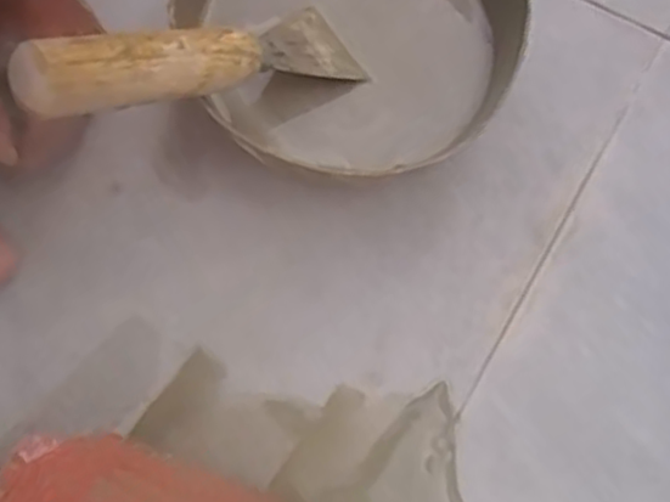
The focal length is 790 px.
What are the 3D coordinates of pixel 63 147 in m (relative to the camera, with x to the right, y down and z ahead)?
(-0.148, -0.056, 0.414)

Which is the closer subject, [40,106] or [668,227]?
[40,106]

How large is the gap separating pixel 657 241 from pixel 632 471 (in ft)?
0.38

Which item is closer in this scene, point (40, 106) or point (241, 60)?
point (40, 106)

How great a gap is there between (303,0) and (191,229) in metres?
0.14

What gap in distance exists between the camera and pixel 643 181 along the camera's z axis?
1.438ft

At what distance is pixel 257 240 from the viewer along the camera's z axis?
0.42m

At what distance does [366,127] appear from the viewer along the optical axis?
0.42 m

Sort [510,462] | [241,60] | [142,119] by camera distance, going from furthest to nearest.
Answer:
[142,119], [510,462], [241,60]

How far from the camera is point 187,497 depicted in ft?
1.09

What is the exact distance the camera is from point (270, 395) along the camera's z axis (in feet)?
1.34

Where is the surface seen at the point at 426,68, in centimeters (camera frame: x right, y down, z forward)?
(5.0, -10.2, 43.1)

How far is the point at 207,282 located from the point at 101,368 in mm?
69

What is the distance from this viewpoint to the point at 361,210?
0.43 m

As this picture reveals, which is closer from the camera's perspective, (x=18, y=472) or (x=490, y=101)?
(x=18, y=472)

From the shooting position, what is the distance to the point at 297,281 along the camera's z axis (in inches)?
16.58

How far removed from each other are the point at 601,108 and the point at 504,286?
119mm

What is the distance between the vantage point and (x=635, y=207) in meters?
0.43

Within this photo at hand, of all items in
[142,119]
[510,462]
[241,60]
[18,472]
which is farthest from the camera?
[142,119]

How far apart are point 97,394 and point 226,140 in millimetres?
151

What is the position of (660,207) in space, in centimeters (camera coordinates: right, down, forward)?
(17.3, -2.5, 43.5)

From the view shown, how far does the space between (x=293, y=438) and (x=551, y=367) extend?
0.13 meters

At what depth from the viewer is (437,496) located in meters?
0.40
